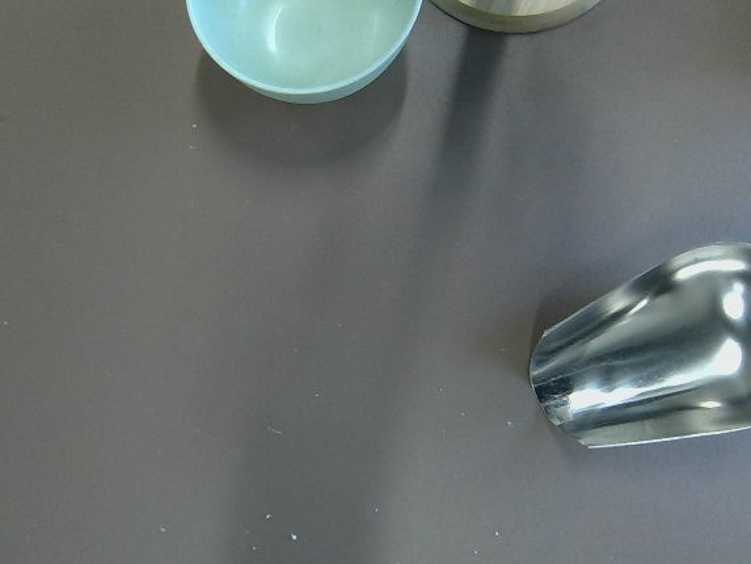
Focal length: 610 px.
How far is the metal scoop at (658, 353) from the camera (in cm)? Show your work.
True size ≈ 9.2 cm
Endpoints: (647, 271), (670, 438)
Size in pixels = √((670 − 647)² + (438 − 271)²) = 169 px
Distance = focal length × true size ÷ size in pixels = 610 × 9.2 ÷ 169 = 33.2 cm
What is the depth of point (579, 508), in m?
0.352
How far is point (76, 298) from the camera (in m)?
0.385
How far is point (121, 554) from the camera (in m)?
0.366
